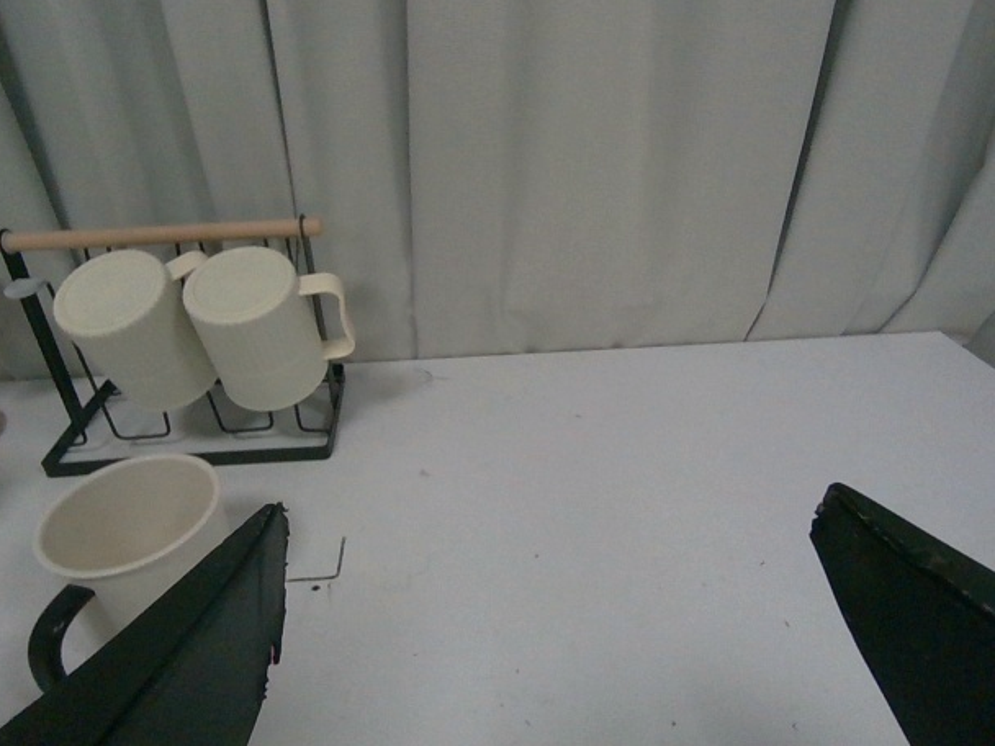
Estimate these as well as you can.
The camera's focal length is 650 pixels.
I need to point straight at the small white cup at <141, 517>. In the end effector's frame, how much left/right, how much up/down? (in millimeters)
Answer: Left 211 mm / down 212 mm
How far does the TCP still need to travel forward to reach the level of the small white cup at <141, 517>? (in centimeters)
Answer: Approx. 21.9 cm
